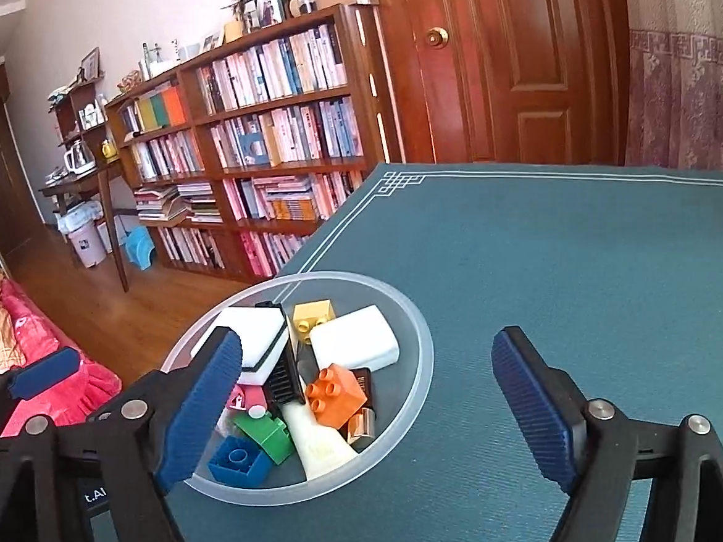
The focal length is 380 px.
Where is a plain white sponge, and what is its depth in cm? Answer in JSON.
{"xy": [358, 339], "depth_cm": 27.4}
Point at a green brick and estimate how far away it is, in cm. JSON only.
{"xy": [269, 431], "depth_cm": 21.1}
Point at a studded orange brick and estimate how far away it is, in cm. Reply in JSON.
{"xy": [334, 395], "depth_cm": 22.3}
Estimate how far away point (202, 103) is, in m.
1.47
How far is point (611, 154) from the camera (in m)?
1.01
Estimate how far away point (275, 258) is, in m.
1.70
